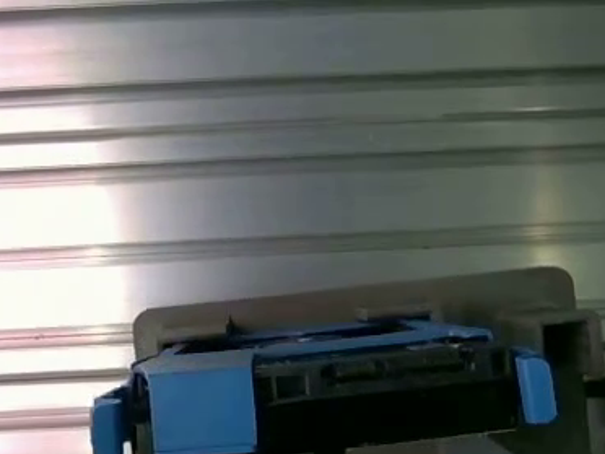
<question>What depth would a depth sensor at the camera report for the point at x=124, y=438 in centimetres? Roughly is fine.</question>
<answer>15 centimetres</answer>
<question>What depth would a depth sensor at the camera report for the disk @ x=326, y=392 in centimetres? Roughly is fine.</question>
<answer>16 centimetres</answer>
<question>What depth would a depth sensor at the camera report for the point at x=239, y=282 in centimetres? Roughly is fine.</question>
<answer>32 centimetres</answer>
